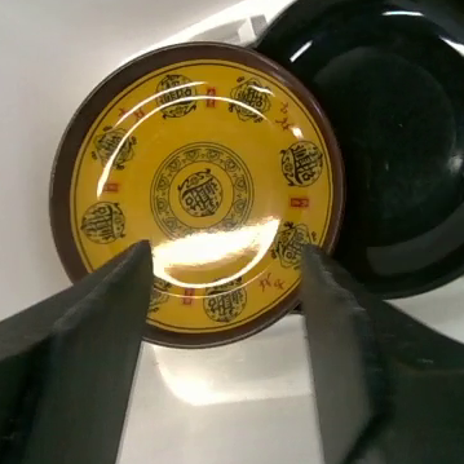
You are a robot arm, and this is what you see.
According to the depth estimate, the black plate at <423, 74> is 9.1 inches from the camera.
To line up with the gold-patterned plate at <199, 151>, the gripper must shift left.
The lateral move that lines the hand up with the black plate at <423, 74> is 3.4 inches right.
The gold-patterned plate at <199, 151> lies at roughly 10.3 inches from the camera.
